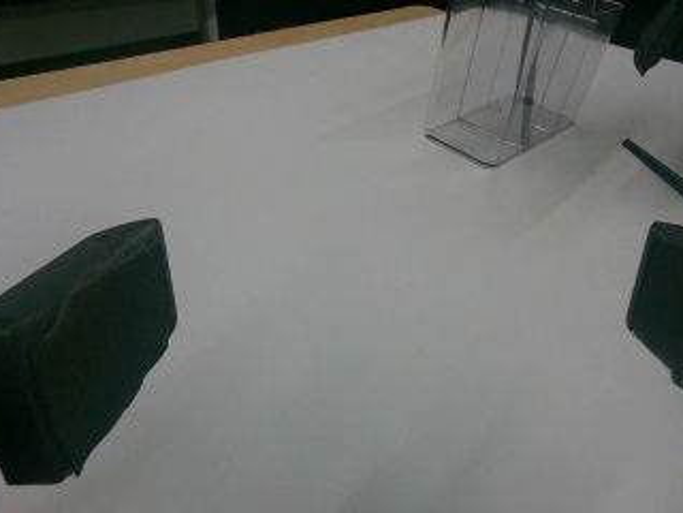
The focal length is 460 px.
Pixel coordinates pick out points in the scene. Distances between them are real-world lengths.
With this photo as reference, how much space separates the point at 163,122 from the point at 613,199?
296 mm

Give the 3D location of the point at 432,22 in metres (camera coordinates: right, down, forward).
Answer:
(0.111, -0.284, 0.556)

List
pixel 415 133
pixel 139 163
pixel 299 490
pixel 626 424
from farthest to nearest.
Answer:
pixel 415 133 → pixel 139 163 → pixel 626 424 → pixel 299 490

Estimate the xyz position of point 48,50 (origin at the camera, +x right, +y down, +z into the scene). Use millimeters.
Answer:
(-898, -633, 1470)

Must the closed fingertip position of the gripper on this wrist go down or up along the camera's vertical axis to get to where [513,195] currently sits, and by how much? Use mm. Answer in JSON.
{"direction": "up", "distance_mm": 32}

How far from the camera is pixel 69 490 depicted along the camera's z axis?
0.140 m

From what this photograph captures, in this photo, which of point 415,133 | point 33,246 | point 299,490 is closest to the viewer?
point 299,490

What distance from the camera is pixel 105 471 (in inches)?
5.66

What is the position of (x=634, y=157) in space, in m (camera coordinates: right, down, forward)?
(0.214, -0.073, 0.324)

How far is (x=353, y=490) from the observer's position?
14.2 centimetres

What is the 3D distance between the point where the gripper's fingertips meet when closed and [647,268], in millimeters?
52

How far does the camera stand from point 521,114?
0.282 meters

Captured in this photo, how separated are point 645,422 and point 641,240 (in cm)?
12.4

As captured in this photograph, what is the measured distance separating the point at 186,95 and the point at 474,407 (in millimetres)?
304

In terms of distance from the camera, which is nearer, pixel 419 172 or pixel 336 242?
pixel 336 242

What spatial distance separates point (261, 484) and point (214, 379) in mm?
43

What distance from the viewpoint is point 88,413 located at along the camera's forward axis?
6.4 cm

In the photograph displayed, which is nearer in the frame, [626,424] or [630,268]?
[626,424]

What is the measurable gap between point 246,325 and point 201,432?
46 mm

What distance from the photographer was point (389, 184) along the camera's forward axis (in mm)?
276

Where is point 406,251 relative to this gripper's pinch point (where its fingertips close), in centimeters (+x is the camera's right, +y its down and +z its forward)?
(2.1, 0.2, 12.2)

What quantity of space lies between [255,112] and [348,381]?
9.22 inches

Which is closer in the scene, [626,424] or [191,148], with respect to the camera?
[626,424]

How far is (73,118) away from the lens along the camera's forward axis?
1.025 feet

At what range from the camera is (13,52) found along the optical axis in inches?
55.47

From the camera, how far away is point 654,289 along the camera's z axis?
0.071 meters

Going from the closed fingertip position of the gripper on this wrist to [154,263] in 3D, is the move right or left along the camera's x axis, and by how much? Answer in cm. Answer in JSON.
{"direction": "left", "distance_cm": 4.2}
